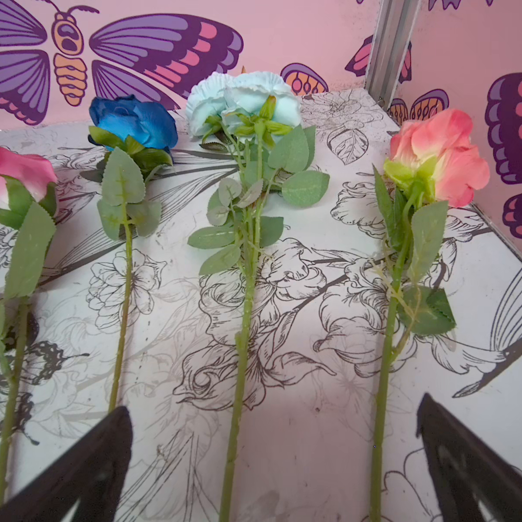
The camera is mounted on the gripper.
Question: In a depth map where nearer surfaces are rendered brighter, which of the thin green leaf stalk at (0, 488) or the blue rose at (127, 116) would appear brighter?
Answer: the thin green leaf stalk

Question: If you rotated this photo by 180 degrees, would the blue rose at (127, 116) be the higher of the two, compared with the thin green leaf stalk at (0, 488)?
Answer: no

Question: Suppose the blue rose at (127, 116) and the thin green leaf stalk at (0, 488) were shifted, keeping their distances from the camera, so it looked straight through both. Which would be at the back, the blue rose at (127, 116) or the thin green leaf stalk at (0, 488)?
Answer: the blue rose

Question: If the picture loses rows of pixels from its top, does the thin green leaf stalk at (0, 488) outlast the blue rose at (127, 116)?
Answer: yes

